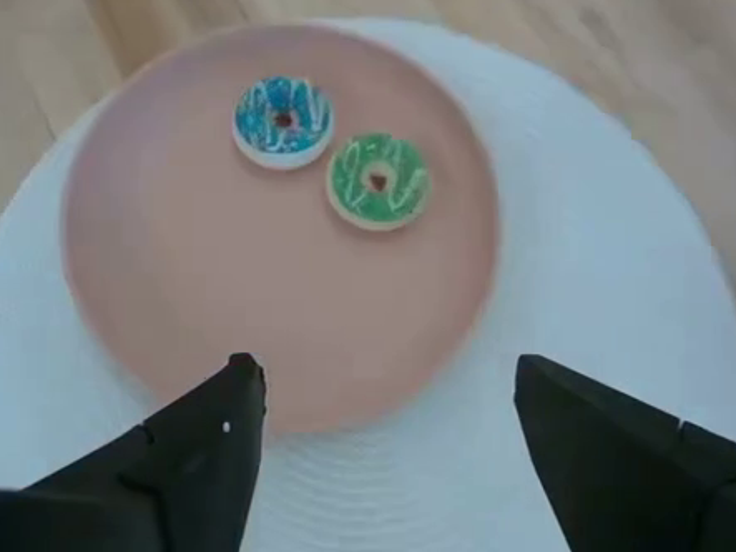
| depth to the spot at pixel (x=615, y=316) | 27 centimetres |
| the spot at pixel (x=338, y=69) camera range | 27 centimetres |
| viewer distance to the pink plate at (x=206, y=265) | 25 centimetres |
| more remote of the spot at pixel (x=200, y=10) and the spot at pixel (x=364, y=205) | the spot at pixel (x=200, y=10) |
